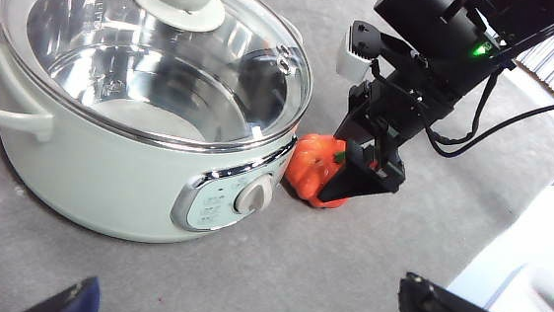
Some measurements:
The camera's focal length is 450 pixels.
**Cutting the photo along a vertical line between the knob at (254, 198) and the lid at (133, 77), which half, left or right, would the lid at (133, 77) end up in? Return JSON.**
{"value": "left"}

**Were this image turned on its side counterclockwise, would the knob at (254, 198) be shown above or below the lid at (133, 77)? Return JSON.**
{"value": "above"}

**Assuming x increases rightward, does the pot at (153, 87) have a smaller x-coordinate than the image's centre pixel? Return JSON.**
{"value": "yes"}

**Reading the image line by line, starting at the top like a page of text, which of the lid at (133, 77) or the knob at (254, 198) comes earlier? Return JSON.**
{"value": "the lid"}

